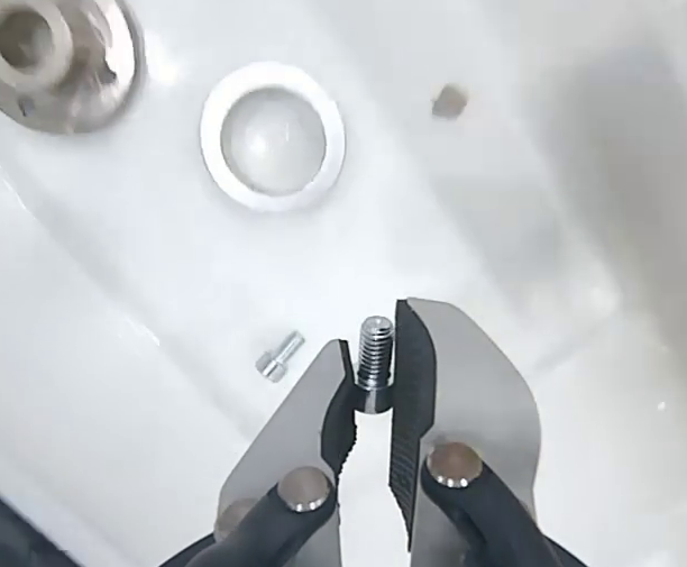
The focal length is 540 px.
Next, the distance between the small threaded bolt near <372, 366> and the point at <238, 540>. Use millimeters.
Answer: 45 millimeters
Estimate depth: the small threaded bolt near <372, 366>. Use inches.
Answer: 4.4 inches
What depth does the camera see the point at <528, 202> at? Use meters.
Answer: 0.217 meters
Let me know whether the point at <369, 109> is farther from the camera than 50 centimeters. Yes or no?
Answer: no
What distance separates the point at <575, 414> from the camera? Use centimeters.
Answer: 24.5 centimeters
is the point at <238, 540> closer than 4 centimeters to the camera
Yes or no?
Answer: no
